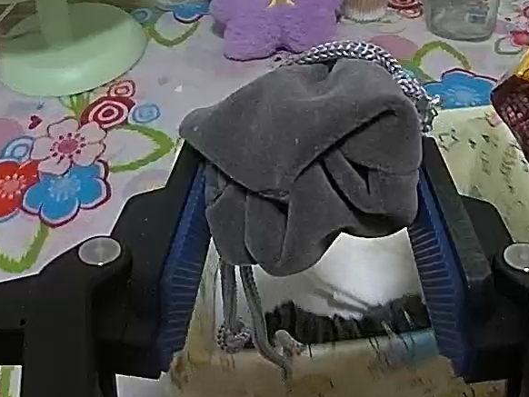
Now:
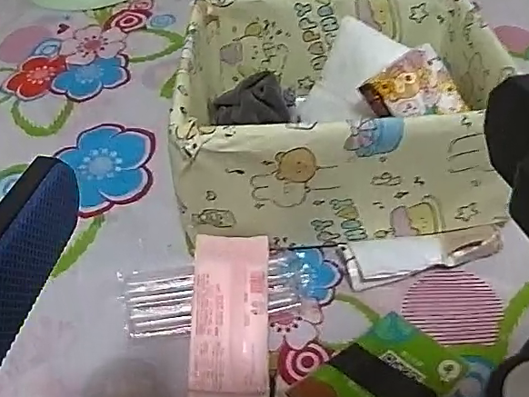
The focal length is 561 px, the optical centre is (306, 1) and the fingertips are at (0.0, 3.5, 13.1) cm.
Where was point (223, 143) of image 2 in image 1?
[224, 372]
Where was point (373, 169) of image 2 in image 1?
[399, 378]
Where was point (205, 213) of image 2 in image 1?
out of view
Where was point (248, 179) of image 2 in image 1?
[253, 396]
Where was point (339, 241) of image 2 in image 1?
out of view
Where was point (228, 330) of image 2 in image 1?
out of view
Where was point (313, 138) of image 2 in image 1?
[329, 363]
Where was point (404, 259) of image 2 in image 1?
out of view
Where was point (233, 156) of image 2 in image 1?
[235, 382]
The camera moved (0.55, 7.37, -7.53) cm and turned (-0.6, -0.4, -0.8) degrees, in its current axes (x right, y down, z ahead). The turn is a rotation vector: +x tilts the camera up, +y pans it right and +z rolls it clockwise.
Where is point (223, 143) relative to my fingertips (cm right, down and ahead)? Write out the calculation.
Match in image 1: (224, 372)
Lens distortion: too large to triangulate
Depth by eye ≈ 25.5 cm
Right of the camera ≈ -3.9 cm
Down from the camera ≈ 6.7 cm
Offset = (right, down, depth) − fingertips = (-3.9, 6.7, 25.5) − (0.0, 3.5, 13.1) = (-3.9, 3.2, 12.4) cm
Between the fingers? no
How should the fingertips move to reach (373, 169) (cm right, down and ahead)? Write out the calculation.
Match in image 1: (399, 378)
Lens distortion: too large to triangulate
Depth by eye ≈ 27.3 cm
Right of the camera ≈ 3.3 cm
Down from the camera ≈ 8.5 cm
Offset = (right, down, depth) − fingertips = (3.3, 8.5, 27.3) − (0.0, 3.5, 13.1) = (3.3, 5.0, 14.2) cm
Between the fingers? no
